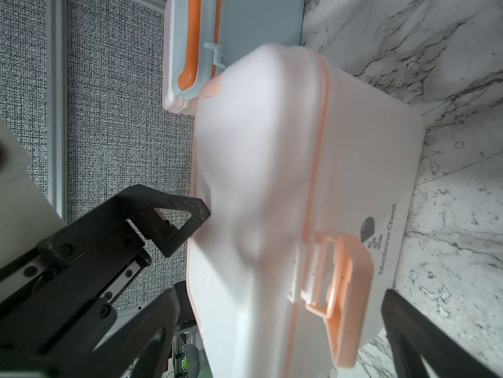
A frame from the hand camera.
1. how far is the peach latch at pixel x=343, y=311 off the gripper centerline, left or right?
0.027 m right.
